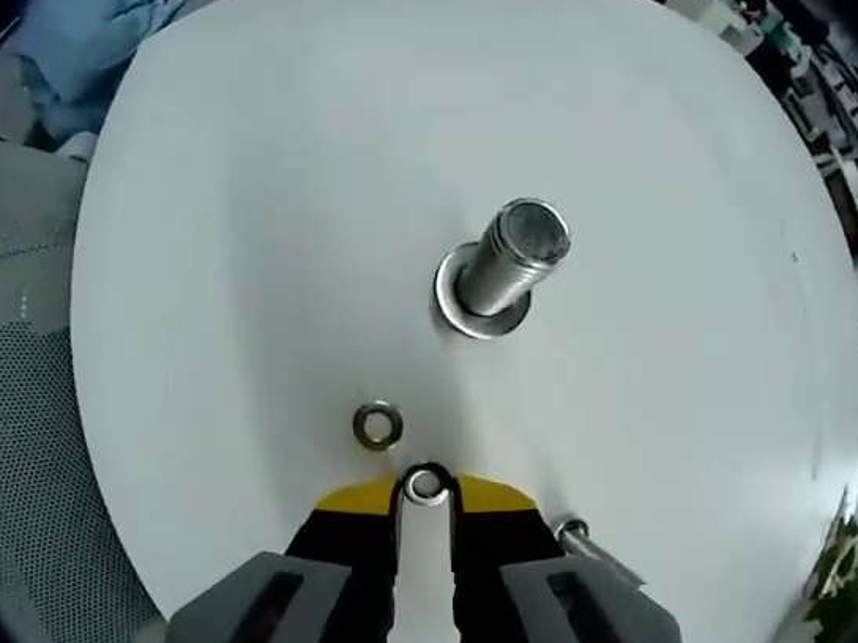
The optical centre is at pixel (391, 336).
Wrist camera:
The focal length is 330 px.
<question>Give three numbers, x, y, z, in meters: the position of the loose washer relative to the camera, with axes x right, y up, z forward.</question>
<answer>(-0.013, -0.036, 0.124)</answer>
